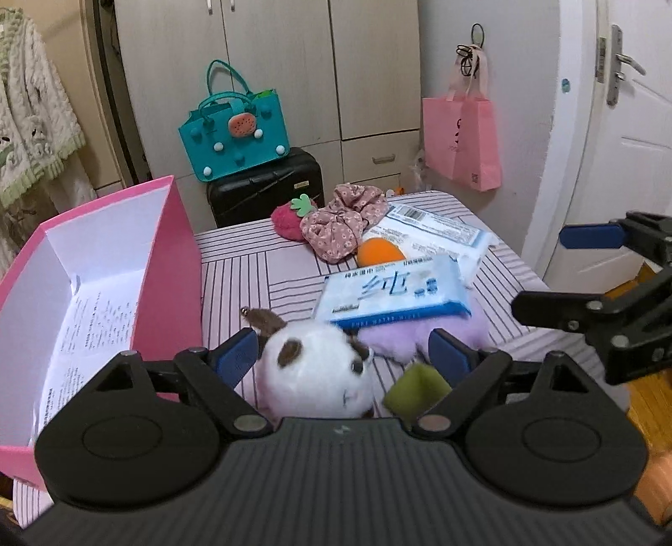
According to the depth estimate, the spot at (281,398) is 16.6 cm from the camera.
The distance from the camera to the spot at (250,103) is 77.7 cm.
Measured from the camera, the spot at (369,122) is 111.0 cm away.
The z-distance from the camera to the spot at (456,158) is 89.1 cm.
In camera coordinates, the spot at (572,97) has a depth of 51.8 cm.
